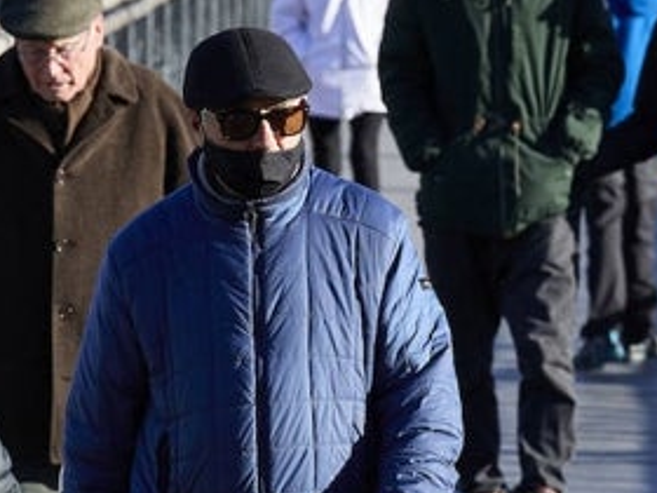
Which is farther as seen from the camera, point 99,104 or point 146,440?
point 99,104

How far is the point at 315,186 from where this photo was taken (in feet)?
40.5

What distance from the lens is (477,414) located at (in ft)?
63.5

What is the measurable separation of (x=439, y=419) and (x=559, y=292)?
6.90 meters

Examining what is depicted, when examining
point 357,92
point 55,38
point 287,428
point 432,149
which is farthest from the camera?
point 357,92

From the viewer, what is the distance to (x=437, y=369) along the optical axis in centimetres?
1236

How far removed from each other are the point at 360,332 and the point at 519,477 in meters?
8.96

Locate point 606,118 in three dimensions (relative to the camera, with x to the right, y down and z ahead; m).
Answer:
(0.70, -0.32, 19.06)

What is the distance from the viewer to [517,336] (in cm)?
1904

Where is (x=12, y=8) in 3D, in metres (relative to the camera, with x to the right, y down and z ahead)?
(-0.62, -0.47, 15.00)

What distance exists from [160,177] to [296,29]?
1234 centimetres

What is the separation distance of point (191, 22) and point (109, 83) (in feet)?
55.2

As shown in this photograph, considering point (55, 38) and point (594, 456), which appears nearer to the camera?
point (55, 38)

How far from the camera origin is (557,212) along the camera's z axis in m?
18.8

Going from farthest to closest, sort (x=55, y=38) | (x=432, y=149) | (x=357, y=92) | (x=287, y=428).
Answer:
(x=357, y=92) → (x=432, y=149) → (x=55, y=38) → (x=287, y=428)

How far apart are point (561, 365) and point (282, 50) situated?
6.87 metres

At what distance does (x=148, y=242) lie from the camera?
1226 centimetres

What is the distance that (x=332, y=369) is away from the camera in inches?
476

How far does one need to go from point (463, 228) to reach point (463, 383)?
0.55 meters

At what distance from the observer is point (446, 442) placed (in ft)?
40.0

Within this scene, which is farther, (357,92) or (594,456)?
(357,92)

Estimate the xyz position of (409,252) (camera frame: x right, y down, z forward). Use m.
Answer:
(0.13, 0.01, 12.35)

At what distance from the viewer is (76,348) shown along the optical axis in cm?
1561
